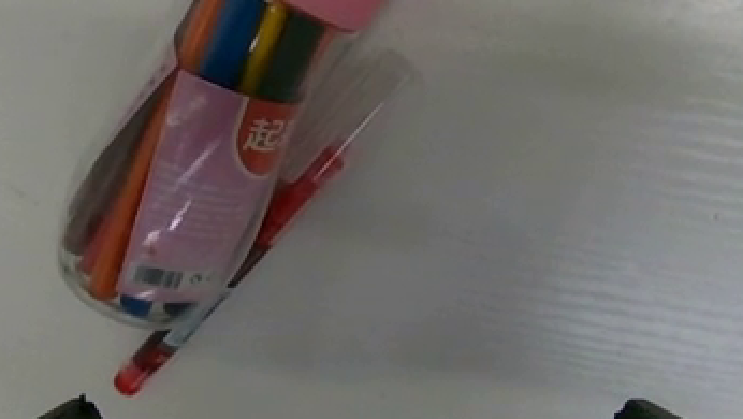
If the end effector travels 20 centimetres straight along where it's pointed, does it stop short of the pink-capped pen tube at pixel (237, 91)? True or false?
False.
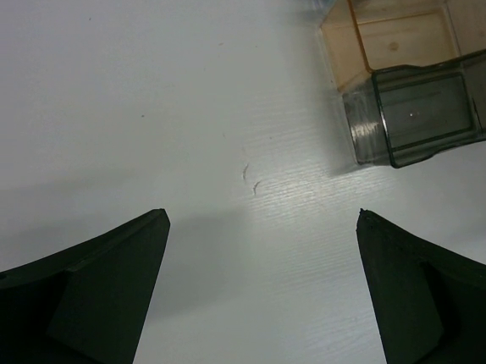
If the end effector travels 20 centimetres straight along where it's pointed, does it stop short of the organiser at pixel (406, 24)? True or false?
True.
